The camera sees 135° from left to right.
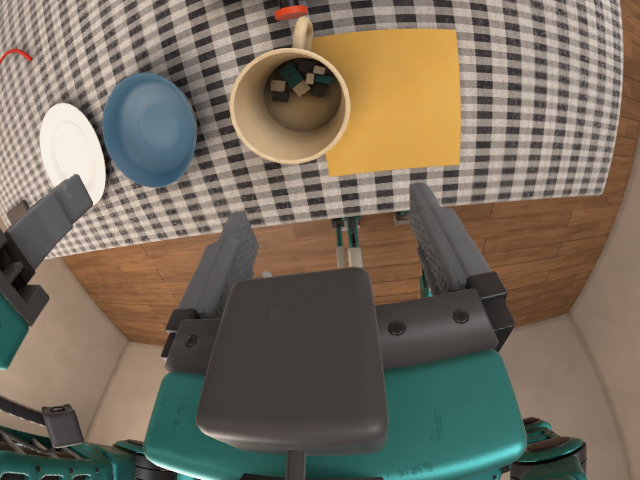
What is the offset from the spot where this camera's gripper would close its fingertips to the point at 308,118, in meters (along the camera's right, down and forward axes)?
(-0.020, -0.140, 0.164)

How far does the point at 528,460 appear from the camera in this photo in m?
0.139

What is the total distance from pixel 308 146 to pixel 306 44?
119 mm

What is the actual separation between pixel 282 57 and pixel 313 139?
10.0 centimetres

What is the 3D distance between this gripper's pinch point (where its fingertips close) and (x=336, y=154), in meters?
0.219

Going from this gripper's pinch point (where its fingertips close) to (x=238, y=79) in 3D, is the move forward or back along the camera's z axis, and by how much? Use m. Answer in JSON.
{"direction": "forward", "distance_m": 0.046}

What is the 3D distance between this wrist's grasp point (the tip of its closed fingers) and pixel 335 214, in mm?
257

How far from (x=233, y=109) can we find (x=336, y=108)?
0.465 ft

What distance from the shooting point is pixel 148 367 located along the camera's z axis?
2044 millimetres

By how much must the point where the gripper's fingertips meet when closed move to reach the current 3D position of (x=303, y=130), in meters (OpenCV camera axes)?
(-0.026, -0.128, 0.174)

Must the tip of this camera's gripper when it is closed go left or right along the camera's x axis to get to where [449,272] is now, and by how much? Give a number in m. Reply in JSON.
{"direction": "right", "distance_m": 0.041}

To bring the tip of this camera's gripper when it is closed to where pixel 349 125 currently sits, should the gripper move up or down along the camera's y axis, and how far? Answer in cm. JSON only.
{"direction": "up", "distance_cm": 13.3}

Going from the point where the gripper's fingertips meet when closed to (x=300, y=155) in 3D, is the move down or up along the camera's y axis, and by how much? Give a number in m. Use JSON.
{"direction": "up", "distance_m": 0.070}

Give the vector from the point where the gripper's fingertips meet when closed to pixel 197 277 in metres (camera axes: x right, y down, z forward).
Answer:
(-0.060, 0.031, -0.044)

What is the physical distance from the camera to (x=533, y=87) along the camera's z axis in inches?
10.18

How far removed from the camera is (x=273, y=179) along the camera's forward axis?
1.256ft

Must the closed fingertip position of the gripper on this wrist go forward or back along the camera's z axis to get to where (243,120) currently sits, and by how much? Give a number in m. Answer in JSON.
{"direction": "forward", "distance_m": 0.088}

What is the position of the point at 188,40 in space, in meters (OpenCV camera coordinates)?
(-0.173, -0.263, 0.261)

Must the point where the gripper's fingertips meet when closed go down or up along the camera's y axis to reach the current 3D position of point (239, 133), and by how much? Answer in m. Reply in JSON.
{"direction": "up", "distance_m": 0.087}

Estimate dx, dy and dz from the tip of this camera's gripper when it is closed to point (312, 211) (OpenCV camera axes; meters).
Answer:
(-0.017, -0.030, 0.254)
